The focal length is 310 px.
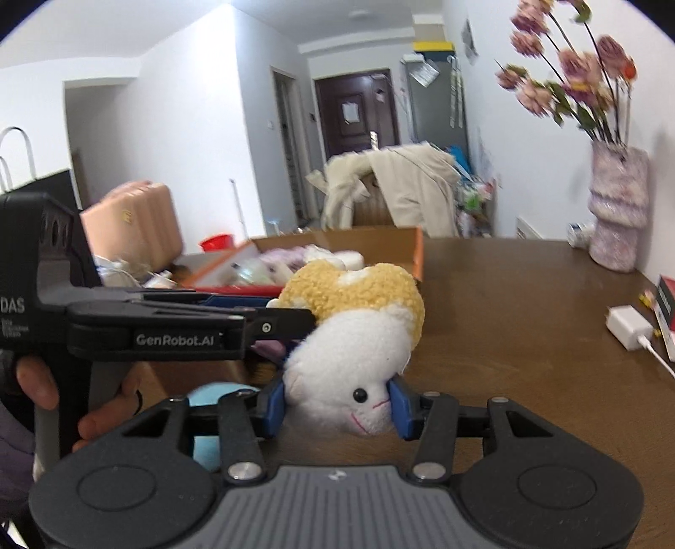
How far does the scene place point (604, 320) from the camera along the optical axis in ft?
0.983

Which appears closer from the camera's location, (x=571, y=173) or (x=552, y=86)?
(x=552, y=86)

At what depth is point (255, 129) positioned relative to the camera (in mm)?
2521

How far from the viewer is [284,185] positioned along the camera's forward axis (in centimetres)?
319.9

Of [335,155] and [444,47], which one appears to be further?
[335,155]

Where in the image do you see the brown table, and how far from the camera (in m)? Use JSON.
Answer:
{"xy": [506, 304], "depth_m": 0.374}

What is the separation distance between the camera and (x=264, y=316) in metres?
0.153

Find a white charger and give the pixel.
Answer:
(629, 327)

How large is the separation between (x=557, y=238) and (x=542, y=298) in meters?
0.675

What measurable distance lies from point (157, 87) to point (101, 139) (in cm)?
117.6

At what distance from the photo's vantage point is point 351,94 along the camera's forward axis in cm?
374.8

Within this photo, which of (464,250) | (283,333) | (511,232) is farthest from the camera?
(511,232)

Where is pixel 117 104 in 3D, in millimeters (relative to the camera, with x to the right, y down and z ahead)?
(-2572, -2314, 2384)

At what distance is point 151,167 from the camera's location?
272.4 centimetres

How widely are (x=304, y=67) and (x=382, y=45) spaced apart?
114.4cm

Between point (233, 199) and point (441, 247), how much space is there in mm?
2619

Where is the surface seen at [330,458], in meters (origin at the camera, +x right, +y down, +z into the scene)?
(-0.007, 0.118, 0.221)

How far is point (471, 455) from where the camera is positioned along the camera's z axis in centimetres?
19.9

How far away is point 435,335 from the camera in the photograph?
34.0 centimetres
